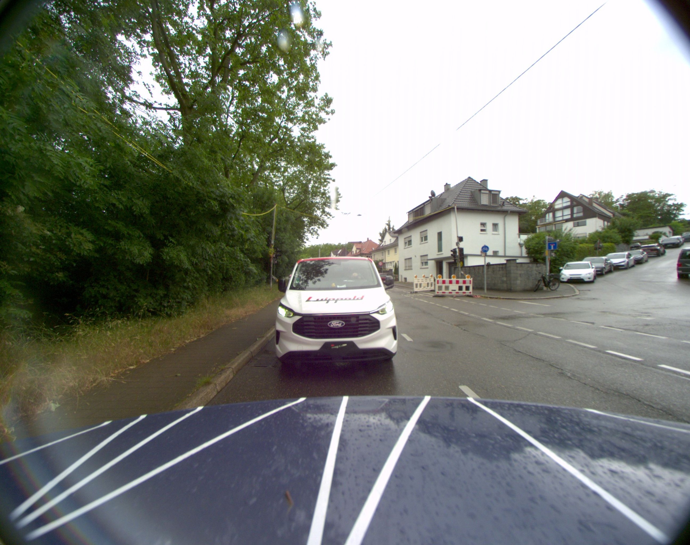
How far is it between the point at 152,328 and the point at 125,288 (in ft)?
3.93

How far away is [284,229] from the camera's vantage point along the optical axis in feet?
58.5

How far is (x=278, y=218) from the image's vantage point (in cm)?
1819

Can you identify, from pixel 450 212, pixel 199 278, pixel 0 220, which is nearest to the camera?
pixel 0 220

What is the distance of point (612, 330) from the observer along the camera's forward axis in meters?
6.11

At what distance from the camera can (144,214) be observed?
503 cm

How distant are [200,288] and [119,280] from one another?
3.26 metres

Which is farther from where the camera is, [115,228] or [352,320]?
[115,228]

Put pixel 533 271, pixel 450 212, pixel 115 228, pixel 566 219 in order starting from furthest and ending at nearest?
1. pixel 566 219
2. pixel 450 212
3. pixel 533 271
4. pixel 115 228

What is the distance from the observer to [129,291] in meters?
5.97

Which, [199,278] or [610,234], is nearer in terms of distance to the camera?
[199,278]

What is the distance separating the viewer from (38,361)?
3.59 meters

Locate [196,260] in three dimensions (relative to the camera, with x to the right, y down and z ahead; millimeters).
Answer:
(-3546, -353, 5726)

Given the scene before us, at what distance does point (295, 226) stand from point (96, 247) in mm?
24472

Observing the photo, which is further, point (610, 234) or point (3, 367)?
point (610, 234)

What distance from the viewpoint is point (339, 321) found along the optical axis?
11.2ft

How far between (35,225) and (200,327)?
10.7 ft

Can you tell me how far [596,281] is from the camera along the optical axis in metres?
17.9

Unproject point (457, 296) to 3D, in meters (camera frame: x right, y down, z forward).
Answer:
(6.66, 1.29, 14.52)

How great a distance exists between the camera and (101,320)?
5398 mm

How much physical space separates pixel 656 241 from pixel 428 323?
234 ft

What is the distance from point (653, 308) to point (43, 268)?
55.1 feet

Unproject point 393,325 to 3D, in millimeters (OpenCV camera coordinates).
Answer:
(734, 789, 3777)
